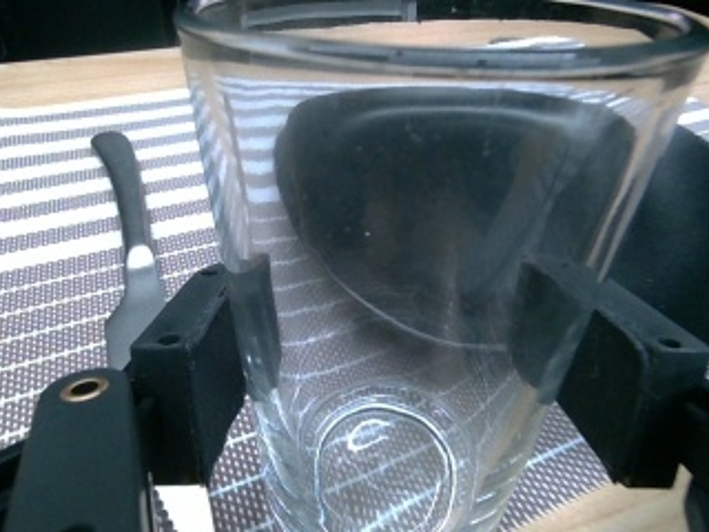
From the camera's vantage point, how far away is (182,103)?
0.962 feet

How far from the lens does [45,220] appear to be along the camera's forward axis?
204 mm

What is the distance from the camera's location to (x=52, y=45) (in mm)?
1464

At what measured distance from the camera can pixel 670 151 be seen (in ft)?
0.766

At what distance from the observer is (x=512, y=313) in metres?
0.065

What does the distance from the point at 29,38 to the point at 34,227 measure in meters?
1.698

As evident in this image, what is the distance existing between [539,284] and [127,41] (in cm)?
161.1

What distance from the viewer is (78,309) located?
0.169 meters

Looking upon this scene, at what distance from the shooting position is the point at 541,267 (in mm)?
61

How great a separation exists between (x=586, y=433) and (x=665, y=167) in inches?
7.75

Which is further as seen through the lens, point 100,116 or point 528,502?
point 100,116

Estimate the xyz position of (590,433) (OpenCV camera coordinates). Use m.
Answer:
(0.041, 0.029, 0.083)

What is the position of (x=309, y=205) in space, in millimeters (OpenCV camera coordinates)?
(-5, -7, 57)

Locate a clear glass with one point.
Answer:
[430, 222]

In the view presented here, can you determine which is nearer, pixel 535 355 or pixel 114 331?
pixel 535 355

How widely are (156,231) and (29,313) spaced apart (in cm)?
5.6

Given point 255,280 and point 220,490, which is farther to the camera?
point 220,490

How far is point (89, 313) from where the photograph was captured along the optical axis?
0.552 feet

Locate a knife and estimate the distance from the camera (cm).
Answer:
[138, 256], 18.5 cm
